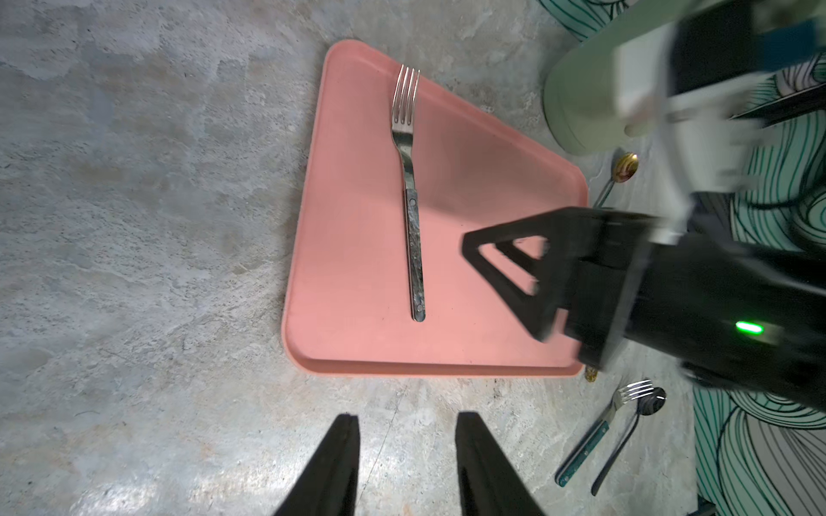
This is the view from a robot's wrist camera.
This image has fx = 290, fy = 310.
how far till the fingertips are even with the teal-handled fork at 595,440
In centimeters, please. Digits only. 17.6
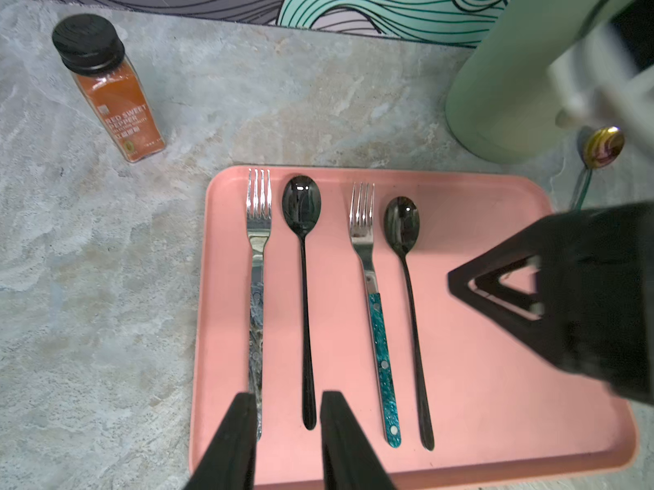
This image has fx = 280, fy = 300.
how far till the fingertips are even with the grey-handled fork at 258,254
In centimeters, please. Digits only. 16.6
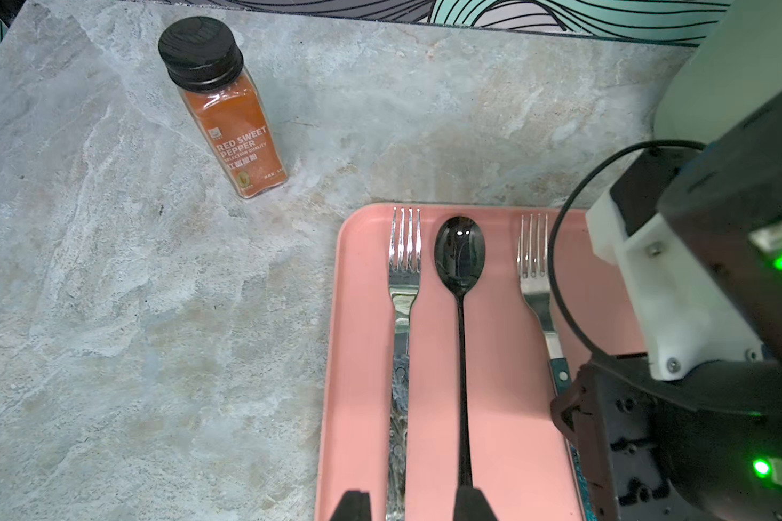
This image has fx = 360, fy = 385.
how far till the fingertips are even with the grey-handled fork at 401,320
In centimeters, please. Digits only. 16.3
